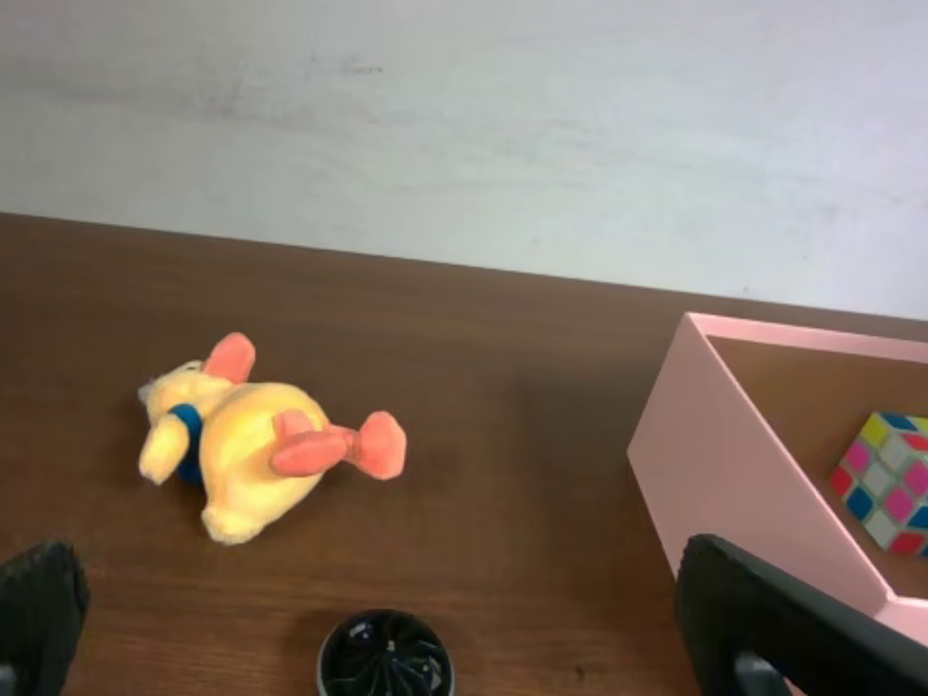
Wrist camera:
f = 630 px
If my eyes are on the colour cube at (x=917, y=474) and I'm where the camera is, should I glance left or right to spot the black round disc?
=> left
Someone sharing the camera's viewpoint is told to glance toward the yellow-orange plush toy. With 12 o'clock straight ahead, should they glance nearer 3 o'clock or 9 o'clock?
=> 9 o'clock
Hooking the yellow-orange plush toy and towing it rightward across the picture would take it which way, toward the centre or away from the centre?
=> toward the centre
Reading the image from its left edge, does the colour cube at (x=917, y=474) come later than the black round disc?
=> yes
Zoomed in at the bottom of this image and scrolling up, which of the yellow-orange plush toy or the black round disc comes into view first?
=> the black round disc
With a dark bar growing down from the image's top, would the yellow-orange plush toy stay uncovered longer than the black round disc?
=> no
